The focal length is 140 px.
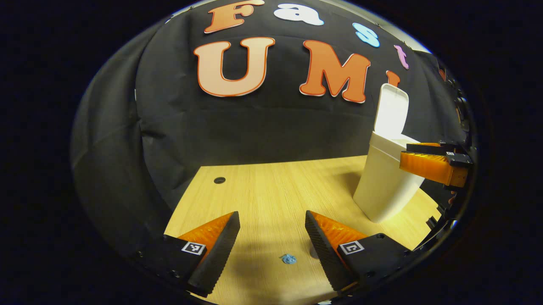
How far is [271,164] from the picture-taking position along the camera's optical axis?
0.666 m

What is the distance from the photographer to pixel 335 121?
1.898 feet

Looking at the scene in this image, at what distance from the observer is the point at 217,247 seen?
7.4cm

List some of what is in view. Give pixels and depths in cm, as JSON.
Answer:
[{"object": "bench", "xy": [271, 190], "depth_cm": 50.9}, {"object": "small blue crumpled paper", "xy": [288, 259], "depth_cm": 24.3}]

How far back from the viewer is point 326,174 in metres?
0.589

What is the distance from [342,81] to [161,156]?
2.913ft

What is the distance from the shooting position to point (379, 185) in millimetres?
314

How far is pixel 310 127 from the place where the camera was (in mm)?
584

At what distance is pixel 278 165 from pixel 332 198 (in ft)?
1.017

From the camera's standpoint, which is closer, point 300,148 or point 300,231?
point 300,231

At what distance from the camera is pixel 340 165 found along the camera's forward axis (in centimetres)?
65.1

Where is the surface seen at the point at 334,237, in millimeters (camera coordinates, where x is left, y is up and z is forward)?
(-53, -75, 84)

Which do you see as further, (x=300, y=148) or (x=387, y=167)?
(x=300, y=148)

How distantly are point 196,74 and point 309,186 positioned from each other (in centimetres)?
68.9

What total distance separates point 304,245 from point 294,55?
2.389 feet

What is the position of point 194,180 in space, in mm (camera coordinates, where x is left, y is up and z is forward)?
(342, -118, 542)

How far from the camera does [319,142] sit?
2.099ft
